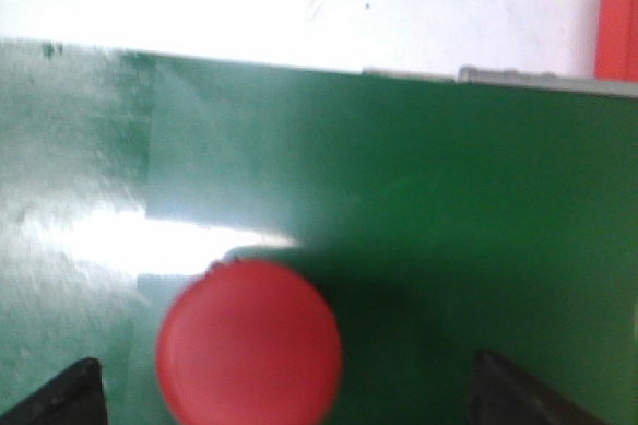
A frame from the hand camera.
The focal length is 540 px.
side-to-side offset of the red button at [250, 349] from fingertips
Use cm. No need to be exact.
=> I need to move sideways to line up with the red button at [250, 349], and the move is 1 centimeter left.
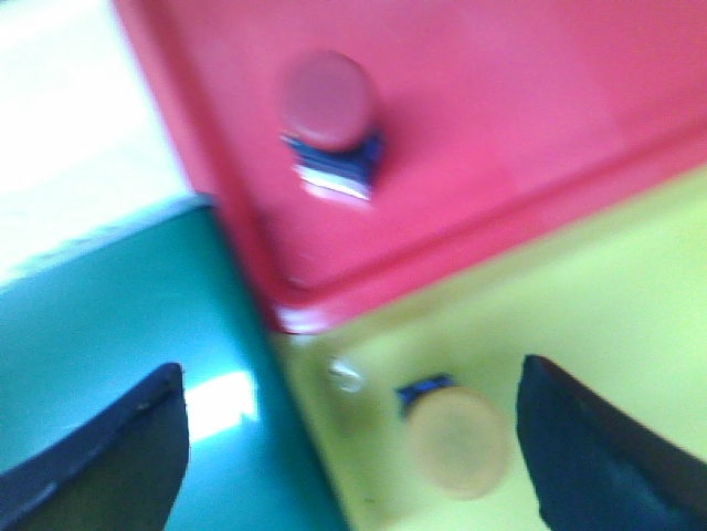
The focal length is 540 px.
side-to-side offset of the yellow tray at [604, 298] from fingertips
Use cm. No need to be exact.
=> I need to move sideways to line up with the yellow tray at [604, 298], and the move is 12 centimeters right.
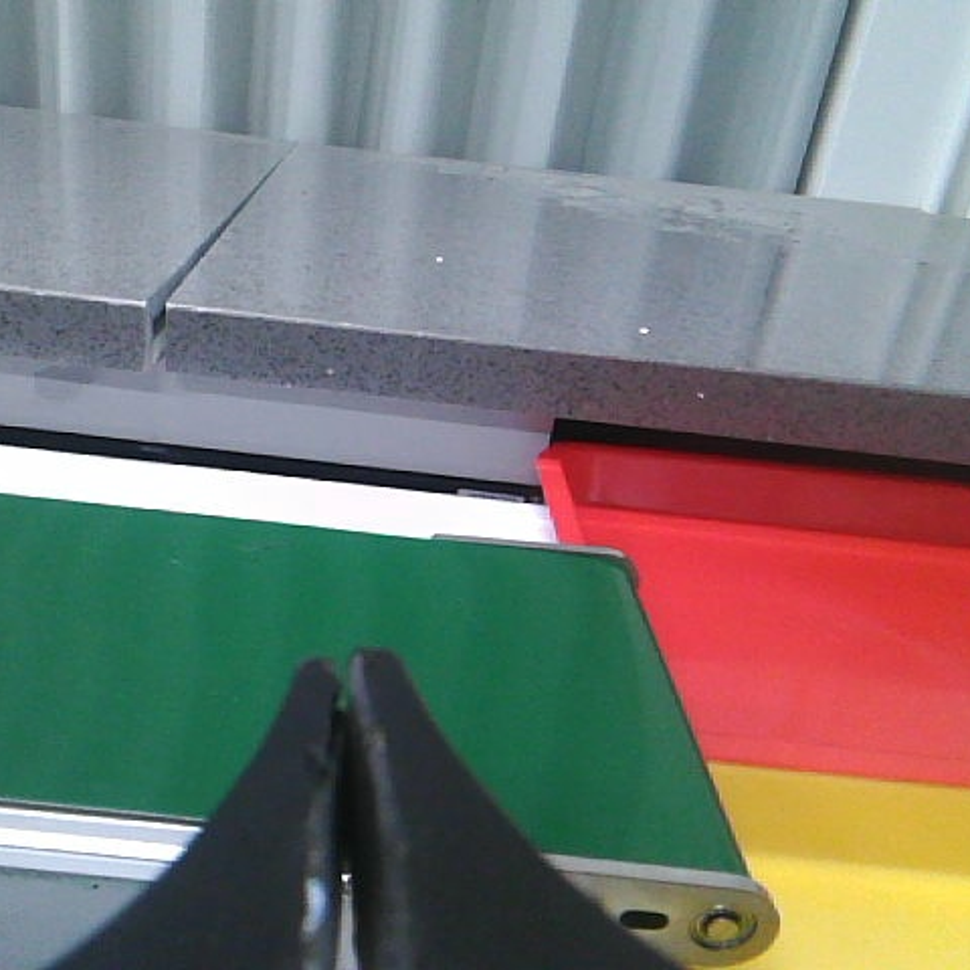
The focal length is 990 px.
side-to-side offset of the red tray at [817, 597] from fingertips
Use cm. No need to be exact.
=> I need to move sideways to line up with the red tray at [817, 597], and the move is 23 centimeters right.
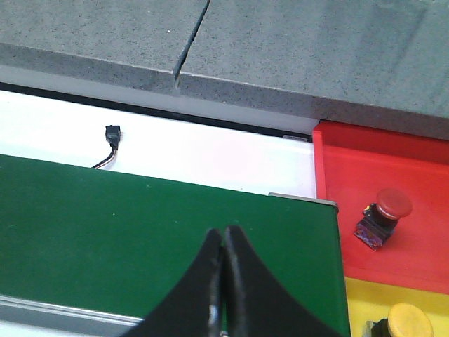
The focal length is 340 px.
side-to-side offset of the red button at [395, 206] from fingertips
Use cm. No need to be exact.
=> I need to move sideways to line up with the red button at [395, 206], and the move is 18 centimeters right.
